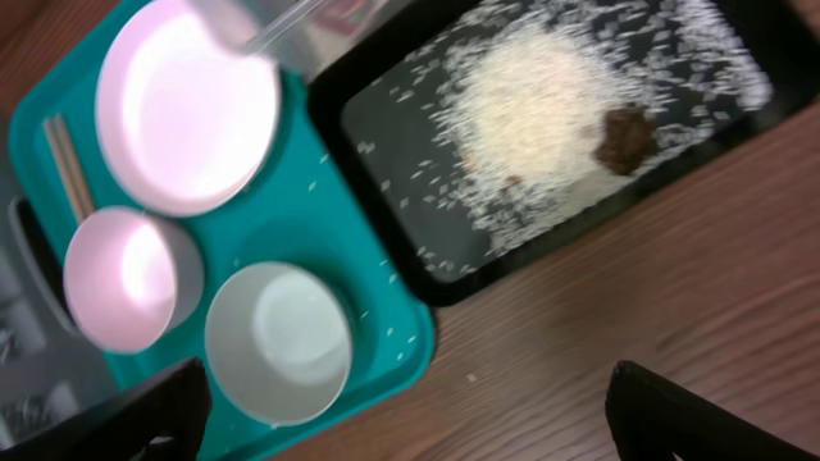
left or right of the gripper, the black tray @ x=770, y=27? To grasp the black tray @ x=770, y=27, the jaws have to slide right.
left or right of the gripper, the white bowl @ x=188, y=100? To grasp the white bowl @ x=188, y=100, the jaws have to slide left.
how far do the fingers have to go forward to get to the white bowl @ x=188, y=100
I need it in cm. In the gripper's forward direction, the gap from the tips to the white bowl @ x=188, y=100 measures 30.6 centimetres.
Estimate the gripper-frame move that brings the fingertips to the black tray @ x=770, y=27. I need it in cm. The fingertips will meet the black tray @ x=770, y=27 after a gripper-frame move of 21.5 centimetres right, 7.8 centimetres up and 20.3 centimetres forward.
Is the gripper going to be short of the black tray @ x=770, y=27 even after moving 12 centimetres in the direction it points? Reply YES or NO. YES
